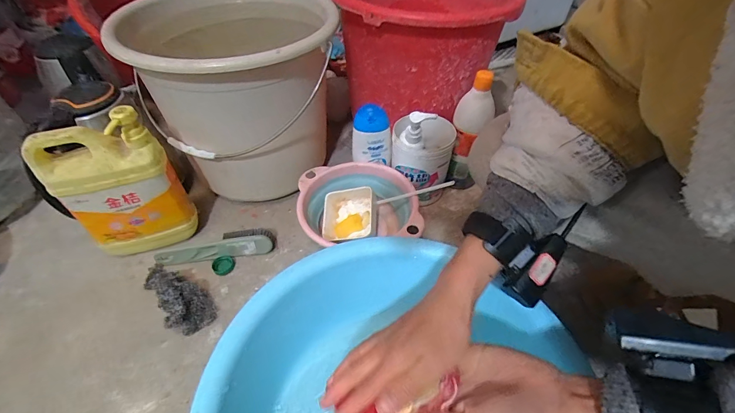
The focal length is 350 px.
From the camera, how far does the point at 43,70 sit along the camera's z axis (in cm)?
67.8

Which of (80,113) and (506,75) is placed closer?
(80,113)

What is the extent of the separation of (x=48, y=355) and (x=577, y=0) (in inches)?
61.52

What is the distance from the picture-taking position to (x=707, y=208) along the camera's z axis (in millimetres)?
212

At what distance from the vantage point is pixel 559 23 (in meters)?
1.146

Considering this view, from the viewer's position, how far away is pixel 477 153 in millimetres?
421

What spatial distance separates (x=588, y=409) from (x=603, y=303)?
0.344m

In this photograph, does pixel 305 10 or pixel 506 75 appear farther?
pixel 506 75

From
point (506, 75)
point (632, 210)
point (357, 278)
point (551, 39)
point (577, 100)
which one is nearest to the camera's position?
point (577, 100)

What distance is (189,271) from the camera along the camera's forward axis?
1.857ft

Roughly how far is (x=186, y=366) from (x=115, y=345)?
0.373ft

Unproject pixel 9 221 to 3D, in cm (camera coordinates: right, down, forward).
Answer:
(-66.8, 2.8, 65.3)

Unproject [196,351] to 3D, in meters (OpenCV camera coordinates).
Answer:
(-0.233, 0.198, 0.478)

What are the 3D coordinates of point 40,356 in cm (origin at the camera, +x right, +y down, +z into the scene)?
(-44.6, 20.5, 47.8)

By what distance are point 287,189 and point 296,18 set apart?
1.021 feet

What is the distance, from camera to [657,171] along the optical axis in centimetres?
32.0

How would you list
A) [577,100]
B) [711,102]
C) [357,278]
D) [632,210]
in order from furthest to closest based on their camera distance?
1. [357,278]
2. [632,210]
3. [577,100]
4. [711,102]

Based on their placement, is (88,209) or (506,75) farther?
(506,75)

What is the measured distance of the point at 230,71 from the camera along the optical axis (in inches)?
16.87

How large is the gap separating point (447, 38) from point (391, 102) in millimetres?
145

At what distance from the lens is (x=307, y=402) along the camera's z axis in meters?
0.426

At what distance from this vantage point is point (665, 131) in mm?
240

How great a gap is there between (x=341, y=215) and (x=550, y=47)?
1.333 feet
